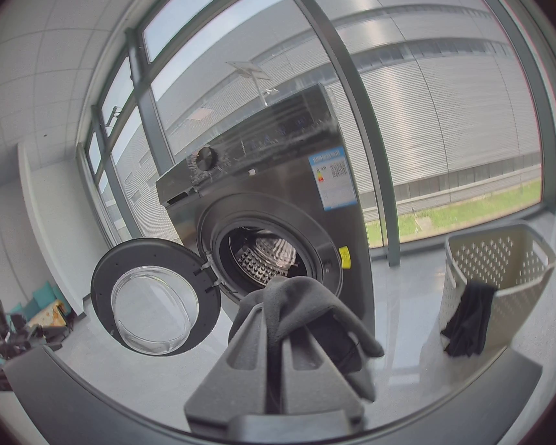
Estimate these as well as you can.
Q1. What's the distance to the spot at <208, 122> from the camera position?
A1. roughly 103.0 cm

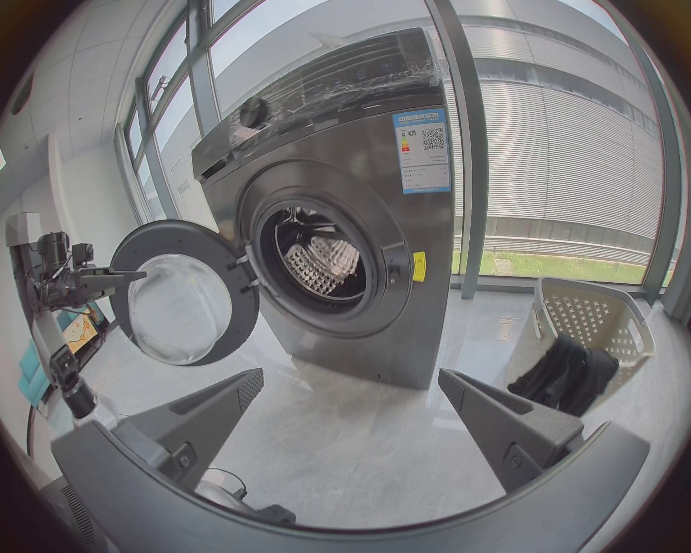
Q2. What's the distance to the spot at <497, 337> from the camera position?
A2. roughly 60.9 cm

